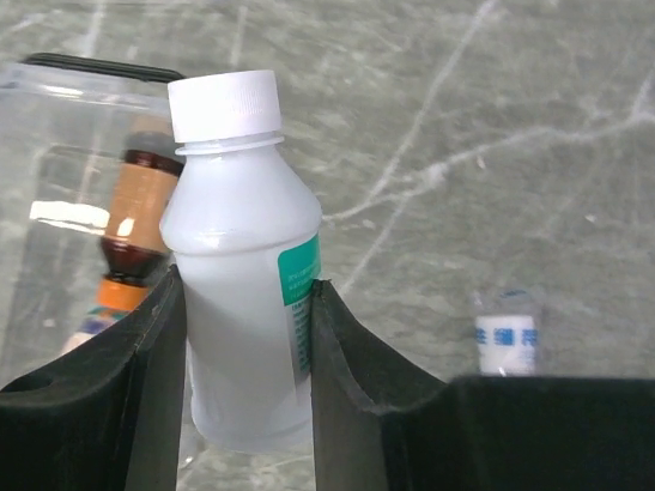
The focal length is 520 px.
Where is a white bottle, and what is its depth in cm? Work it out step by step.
Pixel: (240, 223)
Endpoints: (232, 450), (247, 72)
Apparent size = √((247 − 232)² + (450 − 72)²) = 378 px
True size ≈ 9.9 cm
Depth = focal length × true size / apparent size = 520 × 9.9 / 378 = 13.6 cm
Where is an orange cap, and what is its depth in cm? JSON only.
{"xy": [120, 296], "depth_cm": 32.1}
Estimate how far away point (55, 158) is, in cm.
37.5
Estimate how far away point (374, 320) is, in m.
0.340
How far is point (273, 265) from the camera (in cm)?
12.7
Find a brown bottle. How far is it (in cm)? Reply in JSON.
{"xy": [134, 248], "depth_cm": 31.6}
